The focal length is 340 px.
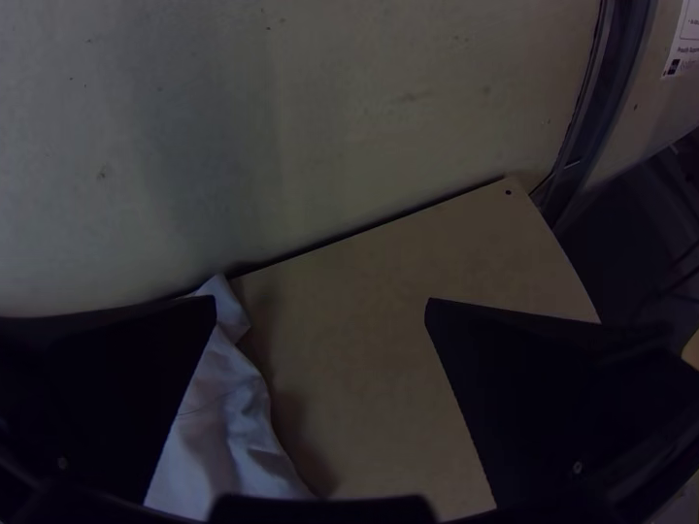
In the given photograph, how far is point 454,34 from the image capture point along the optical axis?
0.20 metres

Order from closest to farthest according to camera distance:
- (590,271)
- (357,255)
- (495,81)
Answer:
(495,81) < (357,255) < (590,271)

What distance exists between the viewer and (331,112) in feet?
0.77

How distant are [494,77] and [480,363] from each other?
264 mm

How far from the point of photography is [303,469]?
0.866 ft

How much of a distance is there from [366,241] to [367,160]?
0.308ft

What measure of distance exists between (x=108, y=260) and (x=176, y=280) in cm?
9.0

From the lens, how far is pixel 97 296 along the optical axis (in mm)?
347

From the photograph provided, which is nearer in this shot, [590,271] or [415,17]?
[415,17]

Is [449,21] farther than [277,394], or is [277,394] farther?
[277,394]

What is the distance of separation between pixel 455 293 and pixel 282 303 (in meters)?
0.17

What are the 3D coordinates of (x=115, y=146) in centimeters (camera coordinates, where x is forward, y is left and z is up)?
(19.2, 17.4, 8.2)

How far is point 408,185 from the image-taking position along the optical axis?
33.9 cm

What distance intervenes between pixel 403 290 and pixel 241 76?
238mm

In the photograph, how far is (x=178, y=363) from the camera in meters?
0.08

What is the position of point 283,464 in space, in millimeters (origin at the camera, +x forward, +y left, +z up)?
(260, 54, -187)

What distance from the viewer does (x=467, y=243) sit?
0.33m

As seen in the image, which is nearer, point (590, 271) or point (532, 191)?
point (532, 191)

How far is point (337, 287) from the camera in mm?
336

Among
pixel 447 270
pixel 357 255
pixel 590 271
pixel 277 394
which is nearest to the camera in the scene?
pixel 277 394

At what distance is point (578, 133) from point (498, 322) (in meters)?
0.41

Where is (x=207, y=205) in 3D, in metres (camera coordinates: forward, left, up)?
(0.278, 0.128, 0.049)

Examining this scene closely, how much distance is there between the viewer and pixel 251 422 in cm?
27.3
